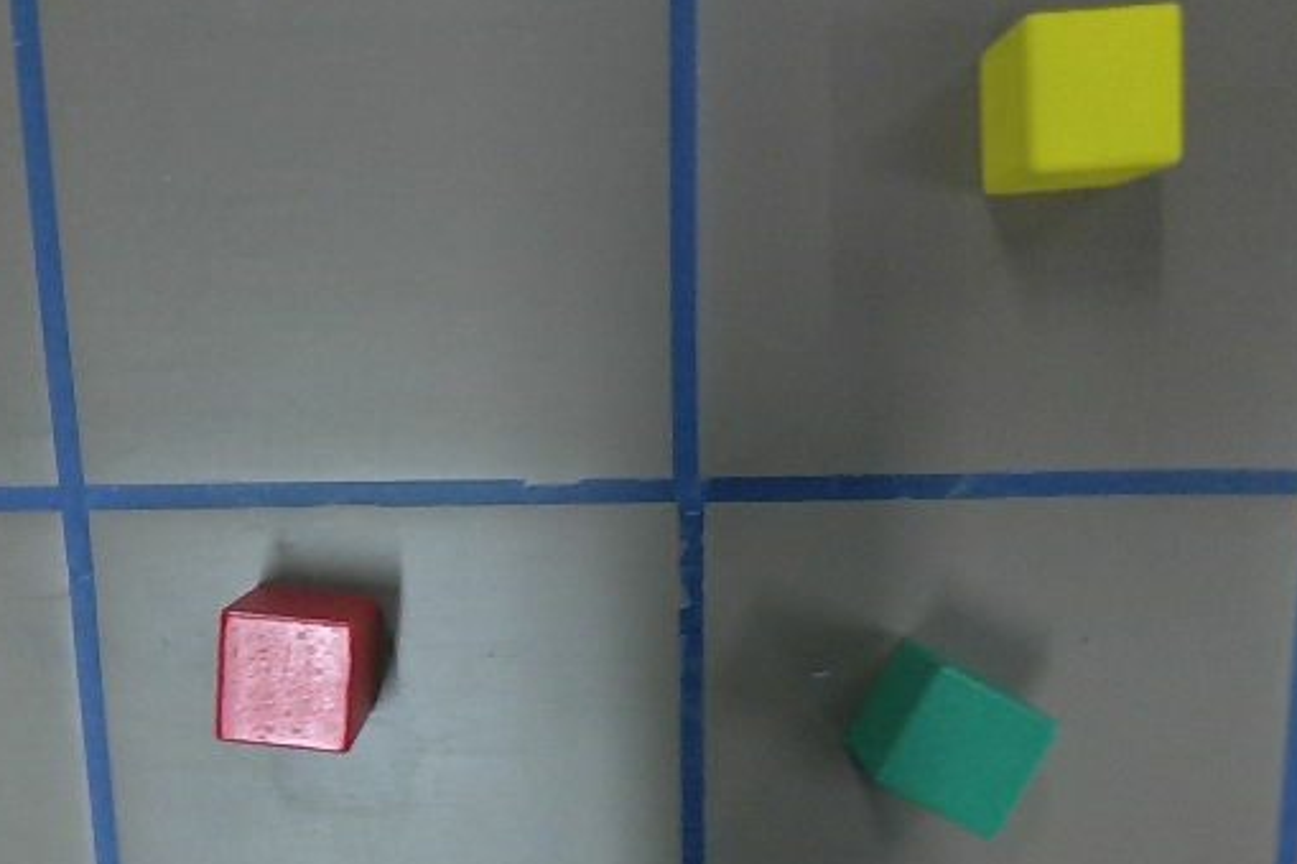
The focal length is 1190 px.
- For this image, determine the depth of the red block. Use m.
= 0.428
- Tell me if the green cube at (941, 737) is wider than 0.03 metres.
= yes
- Width across the red block, please. Use m.
= 0.061
